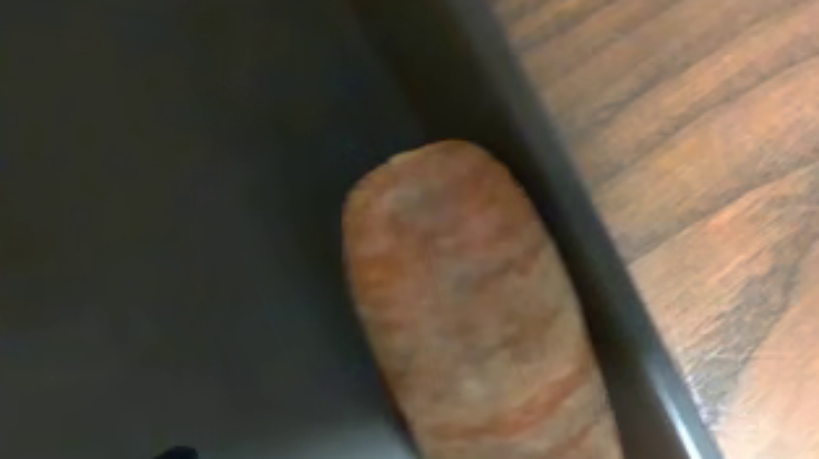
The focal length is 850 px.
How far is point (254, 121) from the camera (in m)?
0.12
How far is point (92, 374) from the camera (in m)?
0.11
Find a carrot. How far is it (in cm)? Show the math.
Location: (465, 298)
Opposite edges: (419, 450), (598, 378)
Apparent span = √((598 − 419)² + (450 − 378)²) = 193 px
Real span ≈ 2.5 cm
Distance = focal length × real span ÷ apparent span = 850 × 2.5 ÷ 193 = 11.0 cm
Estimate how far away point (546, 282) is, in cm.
10.8
